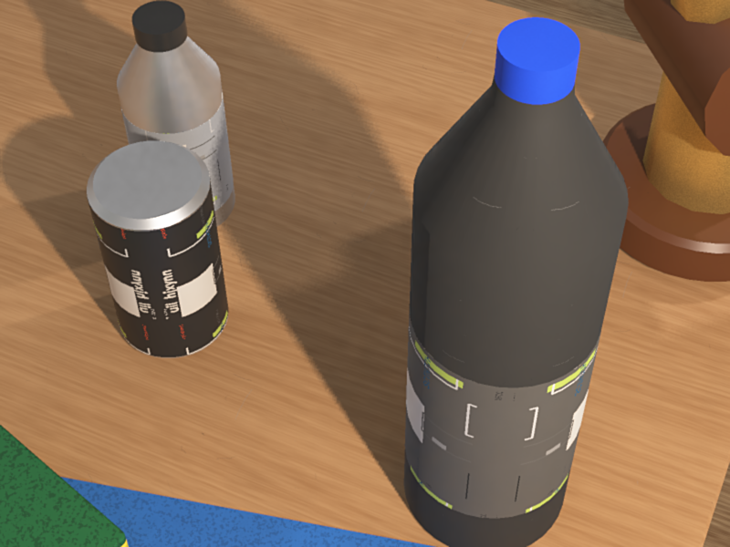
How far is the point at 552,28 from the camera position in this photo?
1.569ft

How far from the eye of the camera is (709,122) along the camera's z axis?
0.697 meters

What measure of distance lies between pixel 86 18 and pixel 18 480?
16.62 inches

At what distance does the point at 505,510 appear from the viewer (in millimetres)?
648

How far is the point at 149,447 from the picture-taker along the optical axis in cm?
73.1

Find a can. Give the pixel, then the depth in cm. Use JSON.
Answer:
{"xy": [160, 247], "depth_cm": 68.9}

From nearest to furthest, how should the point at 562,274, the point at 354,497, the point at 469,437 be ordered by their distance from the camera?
the point at 562,274 < the point at 469,437 < the point at 354,497

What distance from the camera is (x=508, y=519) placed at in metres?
0.656

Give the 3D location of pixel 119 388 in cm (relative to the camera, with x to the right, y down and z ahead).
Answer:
(-14.2, 6.7, 75.6)

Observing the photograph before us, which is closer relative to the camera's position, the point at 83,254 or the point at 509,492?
the point at 509,492

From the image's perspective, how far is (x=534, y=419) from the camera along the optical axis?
1.927 feet

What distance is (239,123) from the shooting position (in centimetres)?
89.7

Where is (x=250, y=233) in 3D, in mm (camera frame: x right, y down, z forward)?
(-73, -25, 832)

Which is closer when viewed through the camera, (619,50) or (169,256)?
(169,256)

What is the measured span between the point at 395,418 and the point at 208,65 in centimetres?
23.3

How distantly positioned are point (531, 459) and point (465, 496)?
45mm

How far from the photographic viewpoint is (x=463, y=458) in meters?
0.617

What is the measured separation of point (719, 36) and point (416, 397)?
25.0 centimetres
